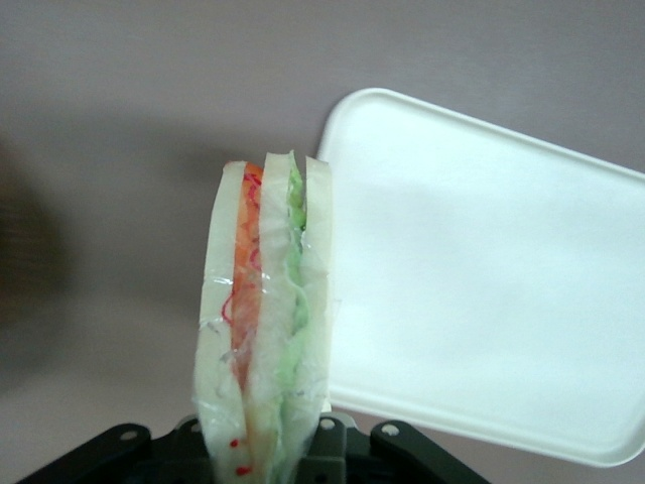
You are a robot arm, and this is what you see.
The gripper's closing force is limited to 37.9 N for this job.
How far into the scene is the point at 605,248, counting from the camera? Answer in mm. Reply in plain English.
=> The distance between the camera and the point at 605,248 comes out to 322 millimetres.
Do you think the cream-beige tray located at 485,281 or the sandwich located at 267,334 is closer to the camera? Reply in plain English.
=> Weighing the cream-beige tray located at 485,281 against the sandwich located at 267,334 for camera distance, the nearer is the sandwich.
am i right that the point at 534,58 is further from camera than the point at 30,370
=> no
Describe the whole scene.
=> A black gripper at the bottom edge holds a sandwich in clear wrapping, with white bread and orange and green fillings showing. To its right, an empty white tray with rounded corners lies on a plain grey surface. A blurry dark brown shape is at the left edge.
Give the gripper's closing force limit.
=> 37.9 N
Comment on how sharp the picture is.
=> Somewhat soft and grainy.
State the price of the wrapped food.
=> I can't tell its price from the photo.
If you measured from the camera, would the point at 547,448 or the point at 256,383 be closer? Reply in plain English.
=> Weighing the point at 547,448 against the point at 256,383 for camera distance, the nearer is the point at 256,383.
